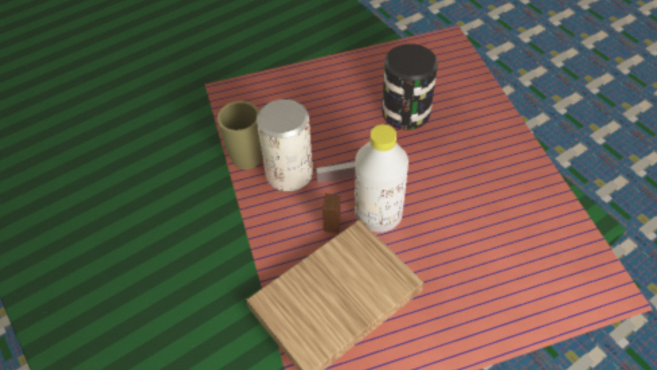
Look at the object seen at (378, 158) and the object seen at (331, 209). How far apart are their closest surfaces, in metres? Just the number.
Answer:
0.020
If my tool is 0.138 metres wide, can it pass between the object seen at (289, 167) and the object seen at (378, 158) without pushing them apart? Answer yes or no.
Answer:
no
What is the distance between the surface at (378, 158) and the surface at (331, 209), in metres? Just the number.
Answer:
0.101
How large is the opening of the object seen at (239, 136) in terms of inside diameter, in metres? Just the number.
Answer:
0.049
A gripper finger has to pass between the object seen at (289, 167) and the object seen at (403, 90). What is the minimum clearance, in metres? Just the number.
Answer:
0.137
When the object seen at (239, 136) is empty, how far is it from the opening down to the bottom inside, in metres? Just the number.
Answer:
0.082
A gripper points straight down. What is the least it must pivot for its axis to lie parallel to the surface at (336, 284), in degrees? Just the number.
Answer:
90
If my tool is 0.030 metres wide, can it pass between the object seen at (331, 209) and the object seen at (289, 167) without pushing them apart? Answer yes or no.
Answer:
yes
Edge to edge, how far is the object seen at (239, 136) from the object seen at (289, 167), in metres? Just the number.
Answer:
0.010
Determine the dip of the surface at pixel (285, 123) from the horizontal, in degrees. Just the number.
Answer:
0
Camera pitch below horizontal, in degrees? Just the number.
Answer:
54
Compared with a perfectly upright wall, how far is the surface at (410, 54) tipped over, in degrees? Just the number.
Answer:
90
